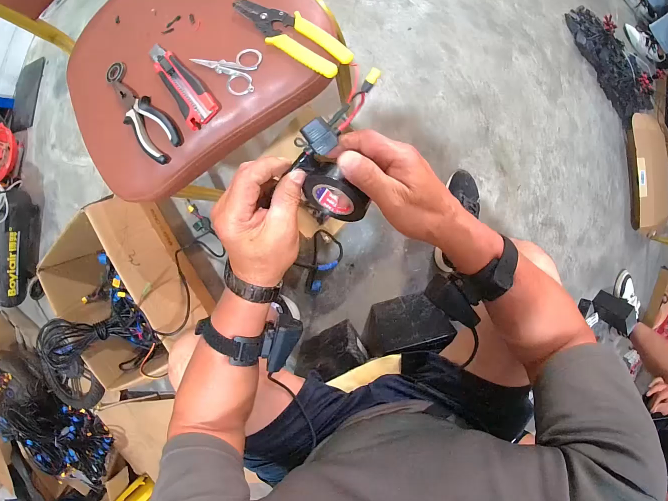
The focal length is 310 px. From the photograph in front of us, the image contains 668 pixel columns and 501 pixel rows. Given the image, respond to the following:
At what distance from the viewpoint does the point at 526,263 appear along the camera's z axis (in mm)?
267

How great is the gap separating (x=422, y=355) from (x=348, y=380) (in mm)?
155

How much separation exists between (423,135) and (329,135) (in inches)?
22.58

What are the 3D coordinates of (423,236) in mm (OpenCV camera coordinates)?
(79, -12, 262)

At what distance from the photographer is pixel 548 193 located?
2.486ft

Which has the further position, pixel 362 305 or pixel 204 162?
pixel 362 305

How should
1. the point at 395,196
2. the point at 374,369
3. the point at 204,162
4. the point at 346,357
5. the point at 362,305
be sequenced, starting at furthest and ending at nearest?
1. the point at 362,305
2. the point at 346,357
3. the point at 374,369
4. the point at 204,162
5. the point at 395,196

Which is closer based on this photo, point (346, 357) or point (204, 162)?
point (204, 162)

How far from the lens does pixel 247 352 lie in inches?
11.82

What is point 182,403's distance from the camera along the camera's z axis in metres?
0.286

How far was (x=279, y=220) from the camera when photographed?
26.1 centimetres

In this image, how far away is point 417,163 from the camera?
0.834ft

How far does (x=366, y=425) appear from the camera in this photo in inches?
14.54

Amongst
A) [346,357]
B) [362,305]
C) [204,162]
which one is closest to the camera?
[204,162]

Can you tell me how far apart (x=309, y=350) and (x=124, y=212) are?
0.574 metres

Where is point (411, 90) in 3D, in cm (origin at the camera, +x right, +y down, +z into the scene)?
(21.3, -41.7, 71.5)

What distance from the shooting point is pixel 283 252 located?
269 mm

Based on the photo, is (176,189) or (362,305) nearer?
(176,189)

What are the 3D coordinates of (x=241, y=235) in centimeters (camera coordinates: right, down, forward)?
(-7.6, -1.2, 24.5)

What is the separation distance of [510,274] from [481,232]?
0.165 feet

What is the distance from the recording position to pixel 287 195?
0.270 meters

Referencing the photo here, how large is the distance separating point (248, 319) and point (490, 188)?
29.03 inches

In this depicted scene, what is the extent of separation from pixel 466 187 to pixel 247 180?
644mm
